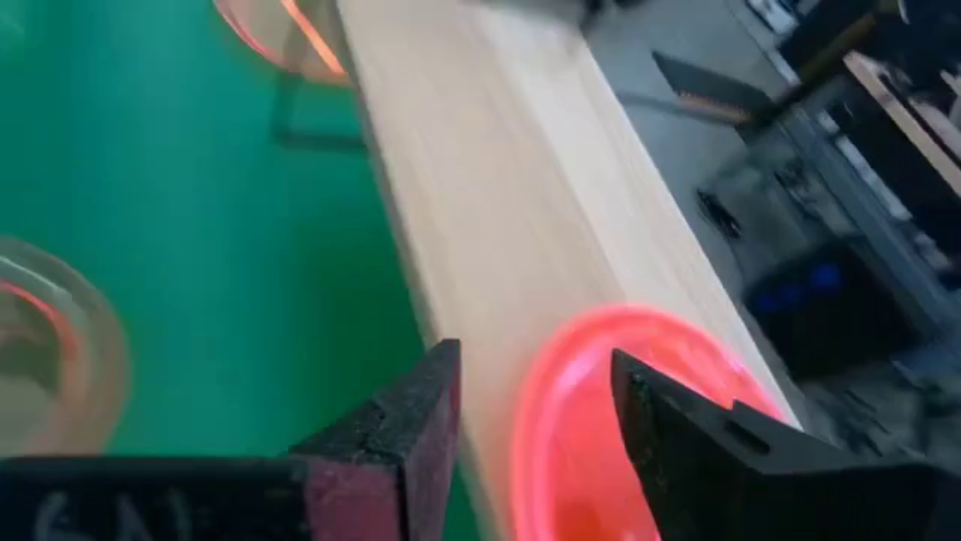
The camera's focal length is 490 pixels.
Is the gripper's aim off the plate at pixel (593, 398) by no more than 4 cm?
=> no
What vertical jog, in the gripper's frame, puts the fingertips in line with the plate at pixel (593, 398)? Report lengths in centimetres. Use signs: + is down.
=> 5.1
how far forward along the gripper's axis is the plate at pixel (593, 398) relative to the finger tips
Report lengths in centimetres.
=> 5.6
